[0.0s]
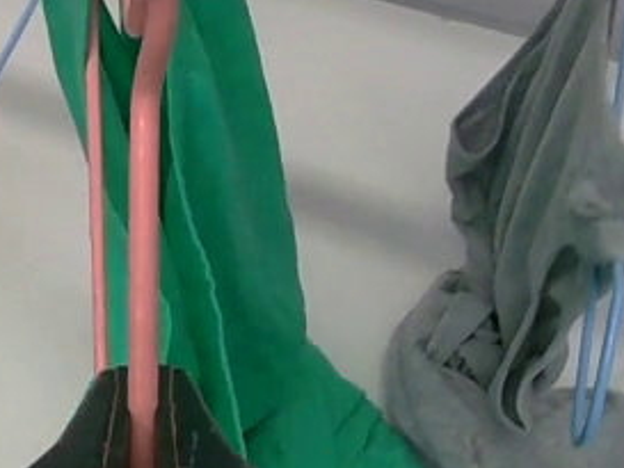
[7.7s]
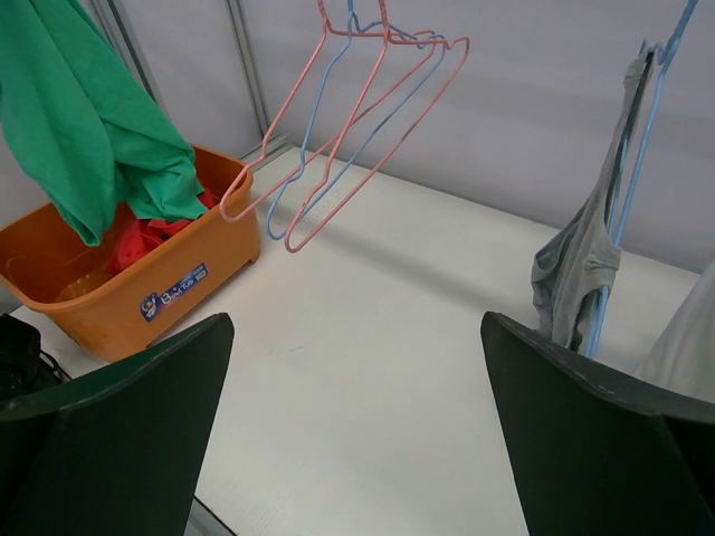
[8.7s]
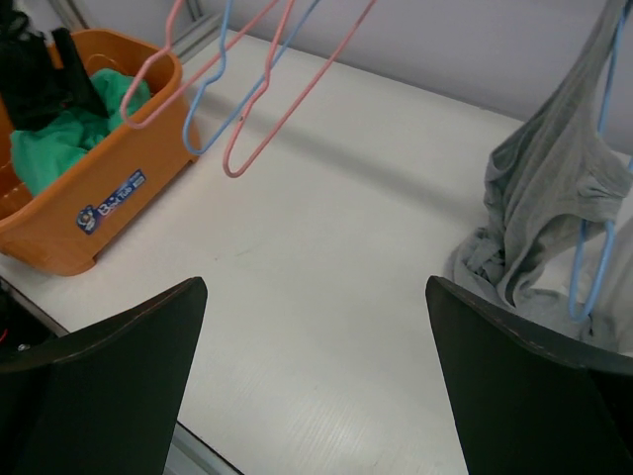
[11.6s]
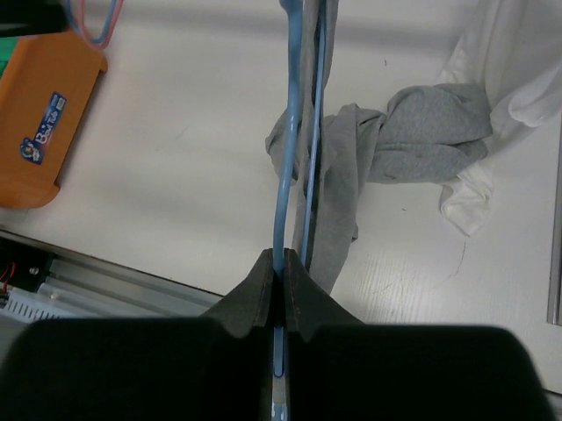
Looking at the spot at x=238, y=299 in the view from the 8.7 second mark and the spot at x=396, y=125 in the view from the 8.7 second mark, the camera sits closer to the spot at x=238, y=299 in the view from the 8.7 second mark.
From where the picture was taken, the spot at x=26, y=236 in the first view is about 26.7 in away.
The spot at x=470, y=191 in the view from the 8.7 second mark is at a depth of 24.5 in.
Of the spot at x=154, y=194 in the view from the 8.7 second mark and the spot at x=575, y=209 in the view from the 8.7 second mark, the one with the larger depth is the spot at x=154, y=194 in the view from the 8.7 second mark.
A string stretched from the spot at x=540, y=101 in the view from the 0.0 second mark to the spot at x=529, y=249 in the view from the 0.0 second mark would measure 3.1 in.
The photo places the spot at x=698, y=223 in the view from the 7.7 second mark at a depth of 27.2 in.
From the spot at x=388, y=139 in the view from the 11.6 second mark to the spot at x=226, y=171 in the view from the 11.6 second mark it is 9.9 in.
